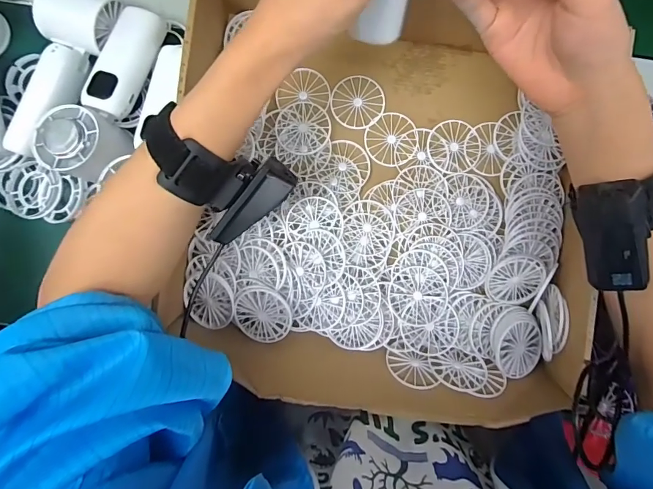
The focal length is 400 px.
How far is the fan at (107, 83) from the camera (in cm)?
33.8
